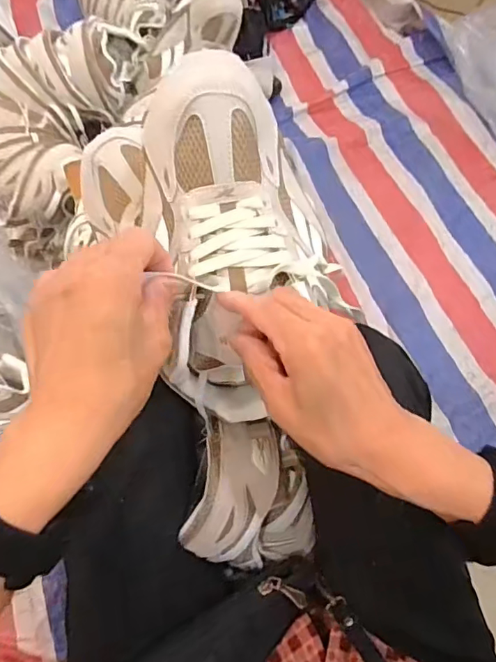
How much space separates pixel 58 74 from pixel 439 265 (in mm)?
765

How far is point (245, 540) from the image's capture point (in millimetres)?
391

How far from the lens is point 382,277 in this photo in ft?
3.31

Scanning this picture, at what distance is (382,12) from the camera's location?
1265 millimetres

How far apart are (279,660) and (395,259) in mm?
819

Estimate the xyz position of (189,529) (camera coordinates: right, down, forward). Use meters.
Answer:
(-0.040, 0.142, 0.369)

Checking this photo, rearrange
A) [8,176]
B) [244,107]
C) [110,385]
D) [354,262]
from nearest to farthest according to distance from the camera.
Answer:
[110,385] < [244,107] < [8,176] < [354,262]

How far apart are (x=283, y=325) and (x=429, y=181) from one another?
97.2 centimetres

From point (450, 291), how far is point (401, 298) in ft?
0.36

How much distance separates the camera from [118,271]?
0.26 metres

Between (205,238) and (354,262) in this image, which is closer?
(205,238)

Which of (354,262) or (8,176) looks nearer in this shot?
(8,176)

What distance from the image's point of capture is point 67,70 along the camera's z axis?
800 mm

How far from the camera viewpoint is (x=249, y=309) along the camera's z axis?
298 mm

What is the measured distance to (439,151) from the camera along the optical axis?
1.14m

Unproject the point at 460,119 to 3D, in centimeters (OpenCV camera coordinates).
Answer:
(49.9, -49.2, 115.3)

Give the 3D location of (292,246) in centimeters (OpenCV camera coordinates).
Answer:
(3.2, -5.7, 34.3)

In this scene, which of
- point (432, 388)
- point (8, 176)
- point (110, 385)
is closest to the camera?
point (110, 385)

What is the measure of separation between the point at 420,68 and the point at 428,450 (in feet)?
4.01

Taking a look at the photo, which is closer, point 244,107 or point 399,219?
point 244,107

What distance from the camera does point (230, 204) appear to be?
0.33 metres

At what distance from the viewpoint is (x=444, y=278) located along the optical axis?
1017mm

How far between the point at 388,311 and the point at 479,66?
0.62 meters
